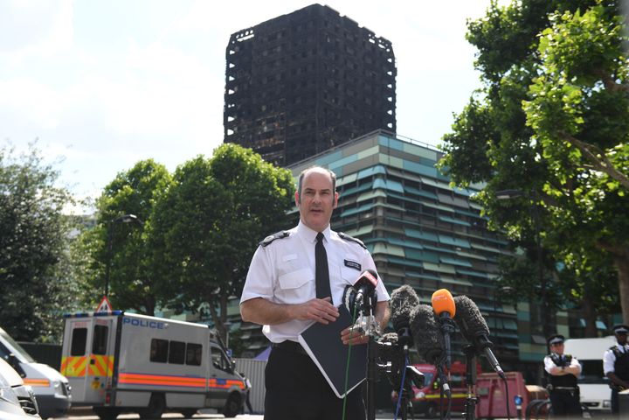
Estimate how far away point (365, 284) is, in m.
3.064
